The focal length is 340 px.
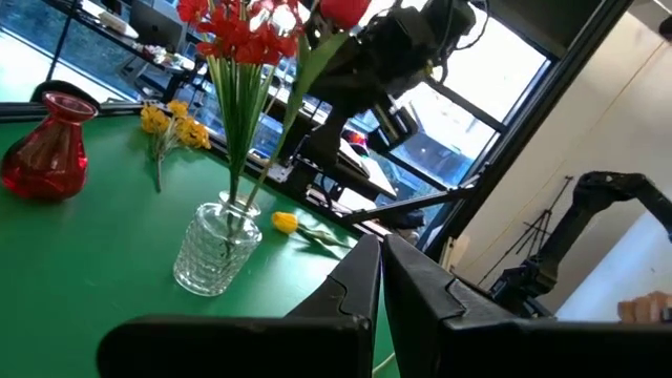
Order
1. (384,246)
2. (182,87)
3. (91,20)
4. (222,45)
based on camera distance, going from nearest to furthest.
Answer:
(384,246) < (222,45) < (91,20) < (182,87)

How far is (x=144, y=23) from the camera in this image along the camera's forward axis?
81.99 inches

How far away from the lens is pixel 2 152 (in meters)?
0.38

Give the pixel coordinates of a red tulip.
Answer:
(343, 8)

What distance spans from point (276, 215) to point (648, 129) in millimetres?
3908

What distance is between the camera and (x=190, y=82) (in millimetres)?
2088

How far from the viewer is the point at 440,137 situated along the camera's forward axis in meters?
3.42

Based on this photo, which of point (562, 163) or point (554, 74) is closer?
point (554, 74)

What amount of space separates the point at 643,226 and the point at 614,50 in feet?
5.17

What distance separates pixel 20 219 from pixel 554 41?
3.70 metres

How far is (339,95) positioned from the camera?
1.120 feet

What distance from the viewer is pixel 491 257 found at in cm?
345.1

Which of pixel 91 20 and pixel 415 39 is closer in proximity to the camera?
pixel 415 39

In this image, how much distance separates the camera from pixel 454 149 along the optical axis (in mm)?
3457

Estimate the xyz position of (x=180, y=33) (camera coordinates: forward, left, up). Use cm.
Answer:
(210.6, 99.5, 99.6)

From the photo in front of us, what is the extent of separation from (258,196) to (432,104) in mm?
2990

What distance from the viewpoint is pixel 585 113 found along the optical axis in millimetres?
3073

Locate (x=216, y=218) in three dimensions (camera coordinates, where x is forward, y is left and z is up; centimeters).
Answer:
(33.1, 12.0, -2.6)
